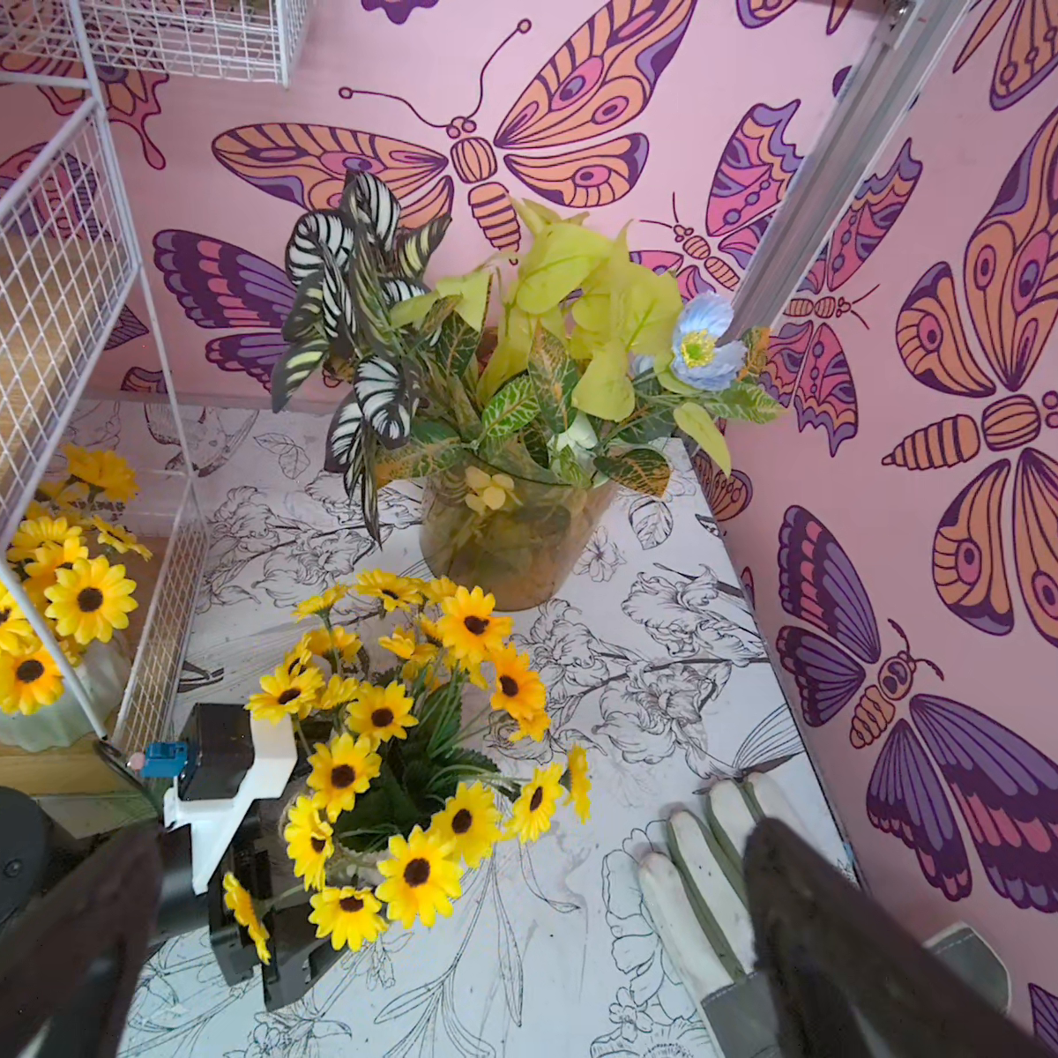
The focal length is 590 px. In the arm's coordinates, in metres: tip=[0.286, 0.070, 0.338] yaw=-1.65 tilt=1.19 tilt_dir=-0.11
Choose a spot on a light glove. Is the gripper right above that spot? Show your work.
Light glove: at (701, 870)
Going straight down, the gripper lands at: (400, 1017)
Offset right in the image ≈ 0.198 m
Offset up in the image ≈ 0.076 m
Image right, in the arm's axes = (cos(yaw), sin(yaw)) = (cos(-1.65), sin(-1.65)) = (-0.079, -0.997)
Image up, in the arm's axes = (-sin(yaw), cos(yaw)) = (0.997, -0.079)
Move = offset right · image right + offset up · image up = 0.198 · (-0.079, -0.997) + 0.076 · (0.997, -0.079) = (0.060, -0.203) m
New position = tip + move = (0.286, 0.070) + (0.060, -0.203) = (0.346, -0.133) m
Length of the move = √(0.060² + (-0.203)²) = 0.212 m
Lined up (within 0.02 m)? 0.212 ≥ 0.02, so no
